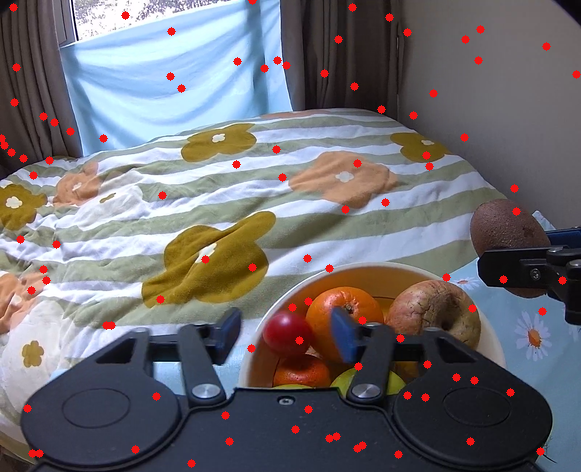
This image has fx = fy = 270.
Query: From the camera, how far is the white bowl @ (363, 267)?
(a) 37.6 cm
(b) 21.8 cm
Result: (b)
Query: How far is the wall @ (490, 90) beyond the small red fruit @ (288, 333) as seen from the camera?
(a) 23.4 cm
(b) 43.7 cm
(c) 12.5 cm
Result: (b)
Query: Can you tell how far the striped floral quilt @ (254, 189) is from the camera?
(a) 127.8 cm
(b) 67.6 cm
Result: (b)
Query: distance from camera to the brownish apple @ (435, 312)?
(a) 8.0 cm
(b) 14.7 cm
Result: (b)
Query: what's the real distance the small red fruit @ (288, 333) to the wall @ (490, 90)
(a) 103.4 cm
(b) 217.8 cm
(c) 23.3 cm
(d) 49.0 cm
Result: (a)
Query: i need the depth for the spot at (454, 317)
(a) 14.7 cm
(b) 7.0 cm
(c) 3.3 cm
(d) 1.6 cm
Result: (a)
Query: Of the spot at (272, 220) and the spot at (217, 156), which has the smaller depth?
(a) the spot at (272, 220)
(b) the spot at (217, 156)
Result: (a)
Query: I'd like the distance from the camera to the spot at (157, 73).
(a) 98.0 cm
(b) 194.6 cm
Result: (a)
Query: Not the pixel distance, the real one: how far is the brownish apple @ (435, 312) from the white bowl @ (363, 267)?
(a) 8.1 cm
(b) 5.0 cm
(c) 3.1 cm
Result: (a)
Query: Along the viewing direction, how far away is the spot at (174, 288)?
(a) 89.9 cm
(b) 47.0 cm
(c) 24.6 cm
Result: (b)
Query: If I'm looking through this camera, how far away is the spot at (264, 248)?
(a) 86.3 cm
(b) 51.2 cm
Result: (b)
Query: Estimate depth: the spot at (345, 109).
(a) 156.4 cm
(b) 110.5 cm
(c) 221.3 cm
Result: (b)
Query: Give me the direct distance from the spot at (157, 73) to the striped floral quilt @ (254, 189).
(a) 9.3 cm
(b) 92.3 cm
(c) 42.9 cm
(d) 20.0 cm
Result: (b)
